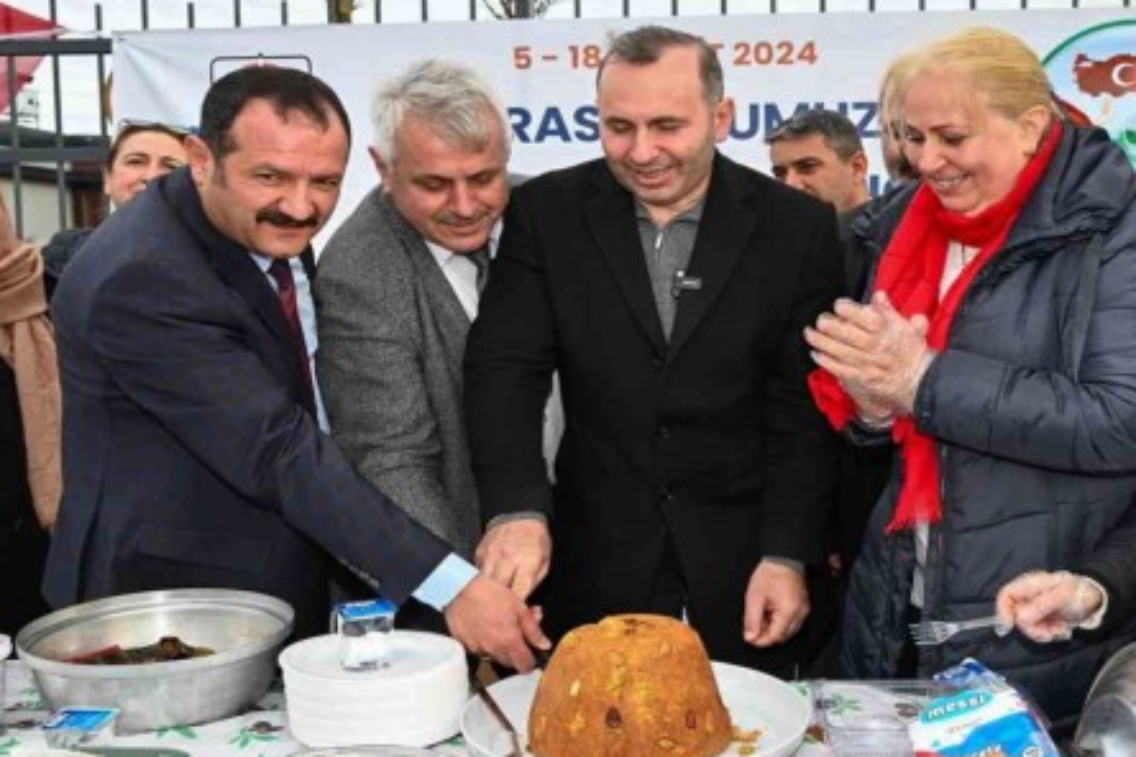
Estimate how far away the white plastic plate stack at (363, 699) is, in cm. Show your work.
Edges: (283, 691), (470, 688)
Physical span ≈ 28.1 cm
Span in the image = sqrt((470 - 283)^2 + (691 - 688)^2) = 187 px
Focal length ≈ 1200 px
Depth = focal length * physical span / span in the image = 1200 * 28.1 / 187 = 180.3 cm
